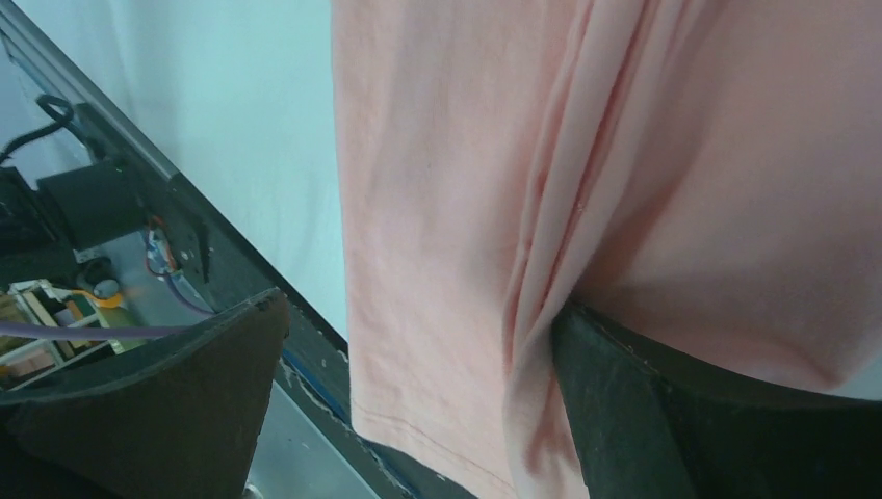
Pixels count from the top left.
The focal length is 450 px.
required lateral move for the pink cloth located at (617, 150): Right
